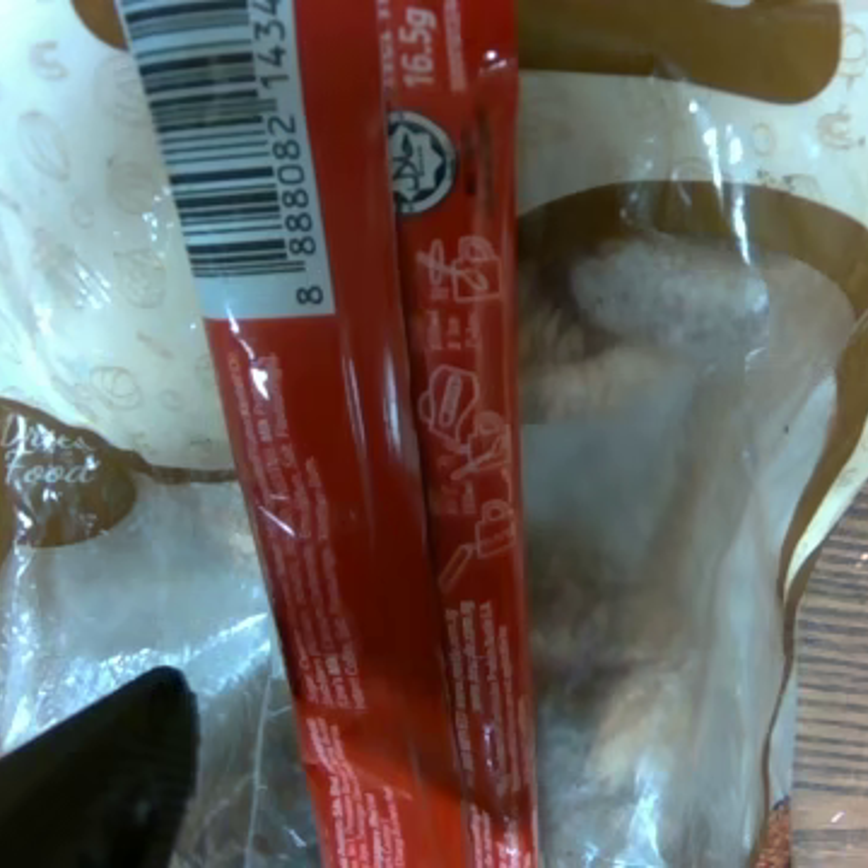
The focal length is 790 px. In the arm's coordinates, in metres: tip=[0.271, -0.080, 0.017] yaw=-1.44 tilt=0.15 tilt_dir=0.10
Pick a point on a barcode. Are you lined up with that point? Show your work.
Barcode: pixel (213, 51)
Going straight down, the gripper lands at: (532, 713)
Gap right in the image ≈ -0.023 m
Gap up in the image ≈ 0.070 m
Image right, in the arm's axes = (cos(yaw), sin(yaw)) = (cos(-1.44), sin(-1.44)) = (0.130, -0.991)
Image up, in the arm's axes = (-sin(yaw), cos(yaw)) = (0.991, 0.130)
Move = gap right × image right + gap up × image up = -0.023 × (0.130, -0.991) + 0.070 × (0.991, 0.130) = (0.066, 0.032) m
Target = tip + move = (0.271, -0.080) + (0.066, 0.032) = (0.337, -0.048) m
Length of the move = √(0.066² + 0.032²) = 0.073 m
Lined up (within 0.02 m)? 0.073 ≥ 0.02, so no
